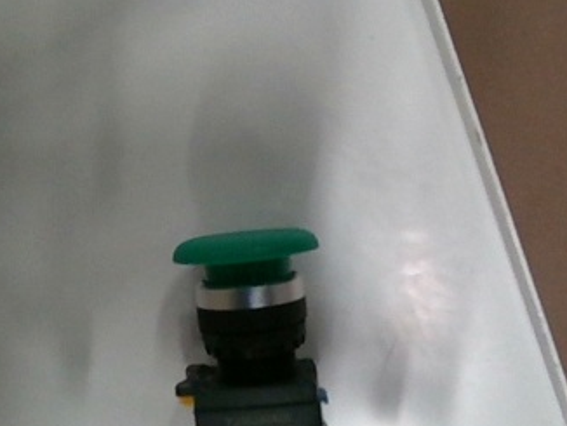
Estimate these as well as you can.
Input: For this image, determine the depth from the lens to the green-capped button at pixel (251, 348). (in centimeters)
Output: It's roughly 17.7 cm from the lens.
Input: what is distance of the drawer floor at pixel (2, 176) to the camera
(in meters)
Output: That's 0.208 m.
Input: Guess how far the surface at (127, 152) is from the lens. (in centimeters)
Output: Close to 21.0 cm.
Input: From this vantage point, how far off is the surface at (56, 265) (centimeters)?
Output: 20.8 cm from the camera.
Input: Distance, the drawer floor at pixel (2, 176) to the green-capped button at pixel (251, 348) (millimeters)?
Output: Around 95 mm, point to point.
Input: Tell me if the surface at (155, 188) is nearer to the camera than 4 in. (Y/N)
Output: N
